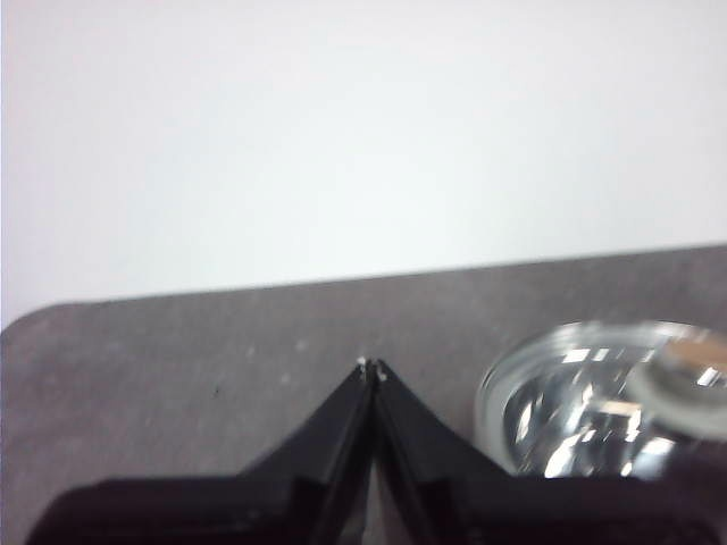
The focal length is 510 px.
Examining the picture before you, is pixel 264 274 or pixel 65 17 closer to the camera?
pixel 65 17

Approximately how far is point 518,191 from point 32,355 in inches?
28.61

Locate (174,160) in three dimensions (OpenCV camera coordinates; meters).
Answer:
(-0.278, -0.159, 0.729)

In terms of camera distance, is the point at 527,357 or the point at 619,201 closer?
the point at 527,357

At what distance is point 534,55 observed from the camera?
0.717 meters

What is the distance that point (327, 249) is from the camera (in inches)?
32.32

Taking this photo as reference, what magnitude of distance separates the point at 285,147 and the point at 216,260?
0.211 meters

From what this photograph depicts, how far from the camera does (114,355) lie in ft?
2.166

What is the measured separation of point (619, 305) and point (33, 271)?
84.3cm

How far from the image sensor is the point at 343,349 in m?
0.638

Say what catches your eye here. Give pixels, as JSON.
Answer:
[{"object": "glass lid", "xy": [591, 397]}]

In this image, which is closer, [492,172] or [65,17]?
[65,17]

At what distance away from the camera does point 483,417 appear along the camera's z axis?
0.310 m

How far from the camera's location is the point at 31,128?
2.253 feet

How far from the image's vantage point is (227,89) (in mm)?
694

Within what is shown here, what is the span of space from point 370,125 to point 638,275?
0.445 metres

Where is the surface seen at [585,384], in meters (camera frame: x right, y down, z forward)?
(0.160, 0.083, 0.388)

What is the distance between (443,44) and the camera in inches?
27.46
